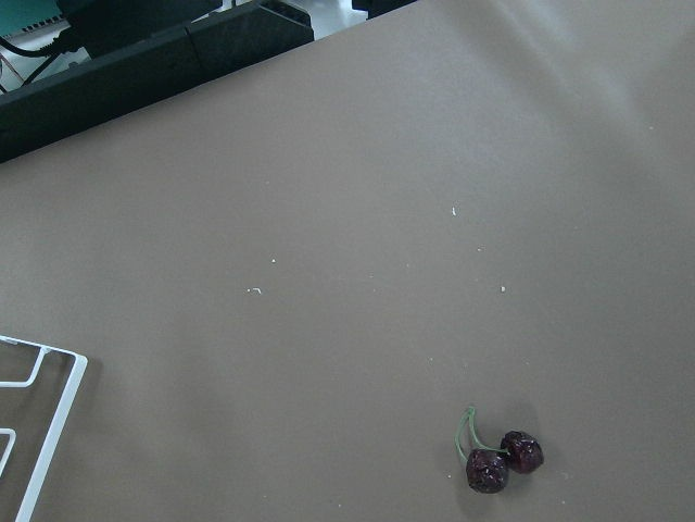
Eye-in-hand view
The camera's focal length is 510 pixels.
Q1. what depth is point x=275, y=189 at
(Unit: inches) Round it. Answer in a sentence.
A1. It's about 16 inches away.

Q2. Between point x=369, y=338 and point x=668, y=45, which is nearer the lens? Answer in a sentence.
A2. Point x=369, y=338 is closer to the camera.

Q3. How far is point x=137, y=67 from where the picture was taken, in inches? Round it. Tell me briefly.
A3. About 16 inches.

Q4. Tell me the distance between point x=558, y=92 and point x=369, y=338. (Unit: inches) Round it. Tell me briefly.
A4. Approximately 11 inches.

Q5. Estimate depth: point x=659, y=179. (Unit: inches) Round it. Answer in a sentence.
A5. It's 16 inches away.

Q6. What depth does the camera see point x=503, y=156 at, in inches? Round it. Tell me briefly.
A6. About 16 inches from the camera.

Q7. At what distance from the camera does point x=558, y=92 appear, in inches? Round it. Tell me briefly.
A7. Roughly 17 inches.

